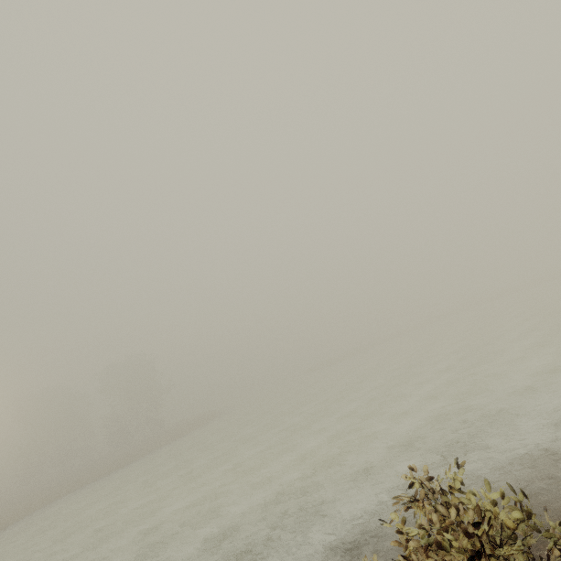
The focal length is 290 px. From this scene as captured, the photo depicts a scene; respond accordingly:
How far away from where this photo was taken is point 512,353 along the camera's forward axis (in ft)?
59.9

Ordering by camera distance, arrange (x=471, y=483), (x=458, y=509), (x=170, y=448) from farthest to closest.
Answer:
1. (x=170, y=448)
2. (x=471, y=483)
3. (x=458, y=509)

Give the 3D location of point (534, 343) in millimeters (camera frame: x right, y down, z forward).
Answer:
(16278, 4116, 18659)

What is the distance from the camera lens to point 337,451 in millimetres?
13479

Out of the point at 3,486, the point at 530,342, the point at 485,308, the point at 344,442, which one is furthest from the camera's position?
the point at 3,486

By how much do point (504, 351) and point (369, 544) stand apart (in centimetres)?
1842

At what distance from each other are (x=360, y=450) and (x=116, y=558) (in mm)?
10592

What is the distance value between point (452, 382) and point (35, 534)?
29225 mm

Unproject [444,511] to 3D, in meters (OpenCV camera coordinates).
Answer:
(1.69, 2.39, 2.99)

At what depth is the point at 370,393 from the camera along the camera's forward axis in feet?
75.8

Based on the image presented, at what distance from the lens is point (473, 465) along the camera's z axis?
807 cm

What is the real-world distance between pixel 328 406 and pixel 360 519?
16736 millimetres

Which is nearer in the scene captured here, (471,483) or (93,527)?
(471,483)

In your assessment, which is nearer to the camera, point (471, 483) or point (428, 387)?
point (471, 483)

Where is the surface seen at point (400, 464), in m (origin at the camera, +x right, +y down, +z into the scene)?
(4.06, 6.26, 9.83)

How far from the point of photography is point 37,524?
2231 cm

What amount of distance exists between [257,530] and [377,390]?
16.1 metres

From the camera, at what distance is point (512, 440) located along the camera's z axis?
8.52 m

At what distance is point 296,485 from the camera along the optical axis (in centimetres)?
1155
